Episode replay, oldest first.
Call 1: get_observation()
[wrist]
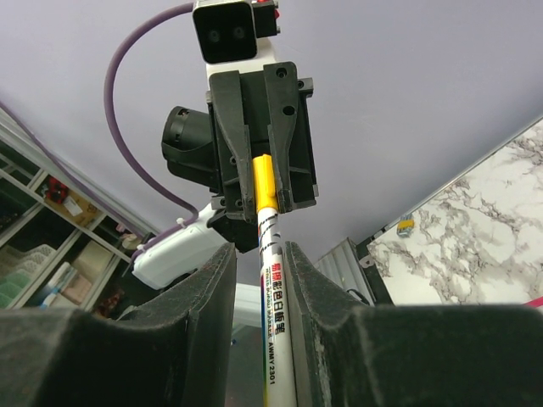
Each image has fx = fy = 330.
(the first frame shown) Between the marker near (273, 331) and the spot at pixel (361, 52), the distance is 599 mm.
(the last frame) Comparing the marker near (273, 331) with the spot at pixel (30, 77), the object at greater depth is the spot at pixel (30, 77).
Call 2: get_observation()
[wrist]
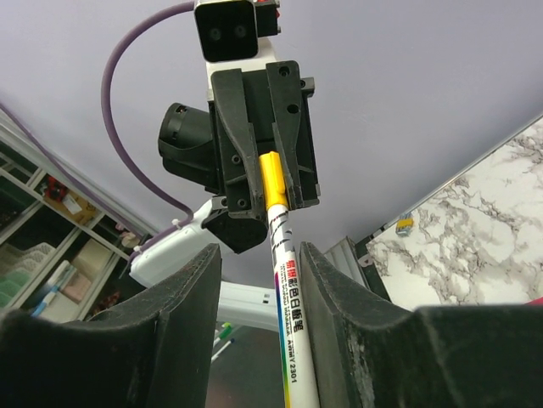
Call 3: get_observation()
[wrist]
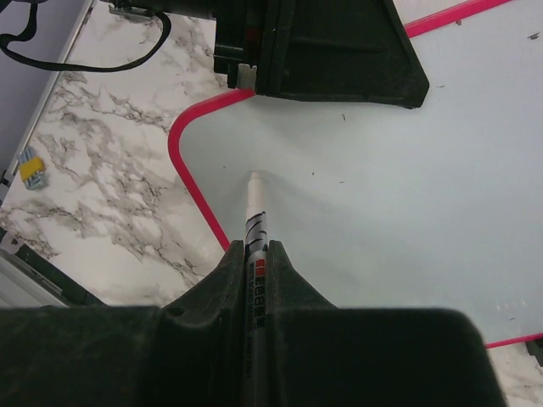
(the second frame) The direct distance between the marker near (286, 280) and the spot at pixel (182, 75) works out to 568 mm.
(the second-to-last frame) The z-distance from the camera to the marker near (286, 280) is 126 mm.
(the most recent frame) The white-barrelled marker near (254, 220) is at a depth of 148 mm.
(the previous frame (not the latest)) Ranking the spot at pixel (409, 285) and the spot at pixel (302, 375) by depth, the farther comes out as the spot at pixel (409, 285).
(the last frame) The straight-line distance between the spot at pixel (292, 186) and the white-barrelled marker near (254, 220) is 49 mm.
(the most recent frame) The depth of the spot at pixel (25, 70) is 441 mm.
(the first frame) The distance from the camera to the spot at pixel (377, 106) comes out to 644 mm.
